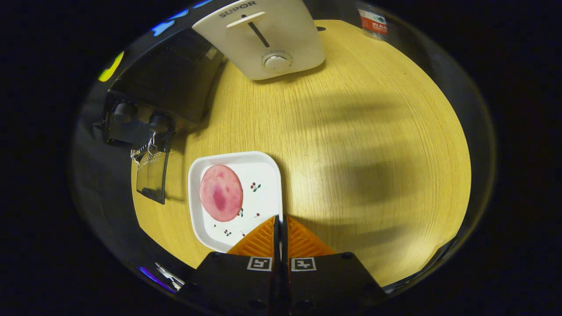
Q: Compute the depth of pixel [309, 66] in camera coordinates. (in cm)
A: about 15.6 cm
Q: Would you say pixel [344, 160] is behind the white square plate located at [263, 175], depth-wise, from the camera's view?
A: nope
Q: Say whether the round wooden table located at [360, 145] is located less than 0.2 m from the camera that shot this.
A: yep
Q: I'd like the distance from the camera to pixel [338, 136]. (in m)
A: about 0.142 m
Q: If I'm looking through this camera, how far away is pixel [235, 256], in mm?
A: about 61 mm
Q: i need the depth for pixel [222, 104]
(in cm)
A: about 20.8 cm
